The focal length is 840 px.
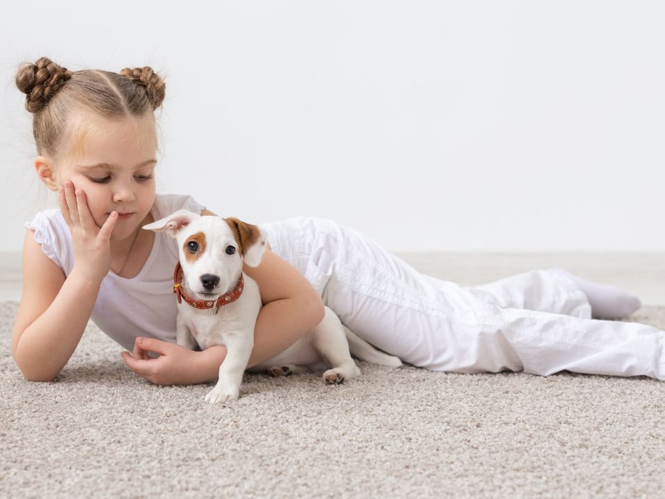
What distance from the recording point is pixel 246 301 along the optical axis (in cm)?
131

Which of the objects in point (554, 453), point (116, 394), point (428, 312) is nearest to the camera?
point (554, 453)

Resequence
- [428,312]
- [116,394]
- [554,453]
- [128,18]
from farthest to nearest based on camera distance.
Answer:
[128,18] → [428,312] → [116,394] → [554,453]

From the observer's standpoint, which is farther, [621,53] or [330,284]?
[621,53]

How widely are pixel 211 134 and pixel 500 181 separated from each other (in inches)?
35.6

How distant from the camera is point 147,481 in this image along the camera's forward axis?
948 millimetres

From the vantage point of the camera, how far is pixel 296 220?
163 centimetres

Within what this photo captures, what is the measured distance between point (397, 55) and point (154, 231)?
4.52 ft

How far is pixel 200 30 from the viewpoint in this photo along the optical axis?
8.12ft

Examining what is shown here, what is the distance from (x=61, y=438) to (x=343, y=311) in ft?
1.95

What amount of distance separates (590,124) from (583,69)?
0.56ft

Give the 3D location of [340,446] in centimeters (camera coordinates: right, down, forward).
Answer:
(1, 25, 107)

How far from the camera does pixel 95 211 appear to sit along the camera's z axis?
1.24 m

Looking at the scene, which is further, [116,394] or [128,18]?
[128,18]

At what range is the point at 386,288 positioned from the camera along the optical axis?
1.53 m

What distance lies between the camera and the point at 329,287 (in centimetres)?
154

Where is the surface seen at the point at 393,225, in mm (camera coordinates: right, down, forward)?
(189, -74, 2624)

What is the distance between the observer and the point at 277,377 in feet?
4.63

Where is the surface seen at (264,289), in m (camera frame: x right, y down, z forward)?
(-0.11, 0.07, 1.38)

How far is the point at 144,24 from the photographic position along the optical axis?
8.05 ft

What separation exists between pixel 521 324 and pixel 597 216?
132 centimetres

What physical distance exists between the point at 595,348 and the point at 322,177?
1.29 meters

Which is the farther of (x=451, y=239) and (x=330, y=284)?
(x=451, y=239)
